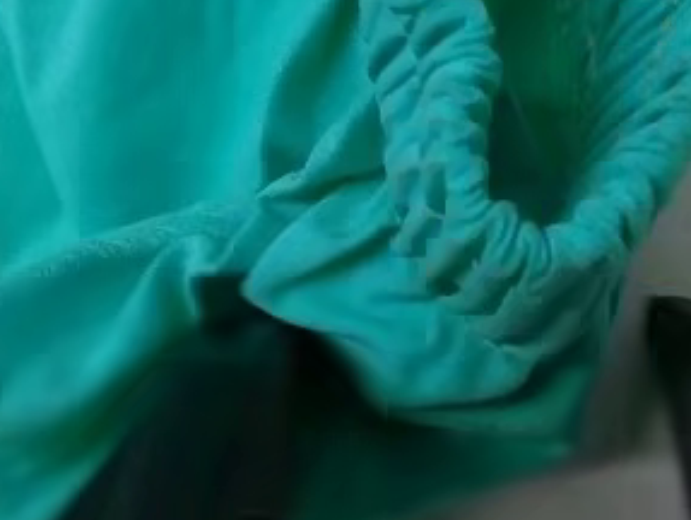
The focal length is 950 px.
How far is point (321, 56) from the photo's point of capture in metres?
0.102

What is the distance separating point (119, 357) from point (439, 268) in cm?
3.3

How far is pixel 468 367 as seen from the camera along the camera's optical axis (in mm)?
77

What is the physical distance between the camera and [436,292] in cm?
7.6

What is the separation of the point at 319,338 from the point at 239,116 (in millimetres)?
35

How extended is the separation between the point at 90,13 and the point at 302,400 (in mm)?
57

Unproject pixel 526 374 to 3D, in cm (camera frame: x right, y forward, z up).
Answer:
(1.5, 7.9, -0.9)

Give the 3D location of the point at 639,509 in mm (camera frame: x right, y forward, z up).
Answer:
(29, 93, -24)

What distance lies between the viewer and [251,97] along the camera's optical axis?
0.352 feet

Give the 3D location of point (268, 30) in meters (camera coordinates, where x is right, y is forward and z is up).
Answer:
(-0.009, 0.109, 0.026)

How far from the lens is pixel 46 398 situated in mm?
88

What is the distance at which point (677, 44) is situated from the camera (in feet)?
0.264

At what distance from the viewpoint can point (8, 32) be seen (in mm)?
125

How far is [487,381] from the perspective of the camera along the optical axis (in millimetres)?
78

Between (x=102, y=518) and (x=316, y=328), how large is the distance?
2.3cm

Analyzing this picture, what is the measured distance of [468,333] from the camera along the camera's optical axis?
0.076m

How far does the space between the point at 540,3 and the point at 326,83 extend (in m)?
0.024

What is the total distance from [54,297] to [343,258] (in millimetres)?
30
